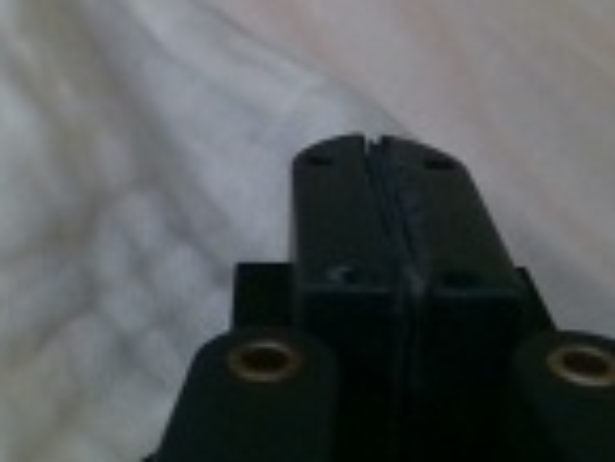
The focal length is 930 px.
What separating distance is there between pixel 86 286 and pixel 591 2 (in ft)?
0.294

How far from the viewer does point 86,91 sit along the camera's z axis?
4.30 inches

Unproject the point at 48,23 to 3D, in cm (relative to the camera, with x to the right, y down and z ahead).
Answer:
(-3.2, -2.6, 11.2)

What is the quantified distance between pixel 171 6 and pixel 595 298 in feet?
0.235

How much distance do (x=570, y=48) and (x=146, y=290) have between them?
76 millimetres

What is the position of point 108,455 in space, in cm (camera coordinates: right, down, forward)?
(-1.9, 2.1, 8.8)

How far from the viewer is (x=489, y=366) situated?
77 millimetres

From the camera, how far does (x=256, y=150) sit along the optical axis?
11.7 cm

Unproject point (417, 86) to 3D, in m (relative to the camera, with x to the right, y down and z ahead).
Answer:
(0.016, -0.022, 0.136)

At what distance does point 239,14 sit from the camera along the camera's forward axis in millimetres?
139

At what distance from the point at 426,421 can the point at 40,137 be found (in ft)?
0.164

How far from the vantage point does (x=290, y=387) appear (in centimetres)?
6.8

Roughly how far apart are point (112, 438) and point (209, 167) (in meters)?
0.039

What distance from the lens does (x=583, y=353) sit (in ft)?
0.240

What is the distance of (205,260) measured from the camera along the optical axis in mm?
105

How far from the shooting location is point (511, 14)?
140 millimetres

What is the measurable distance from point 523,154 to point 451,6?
0.027m

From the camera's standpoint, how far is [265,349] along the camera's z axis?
73 millimetres
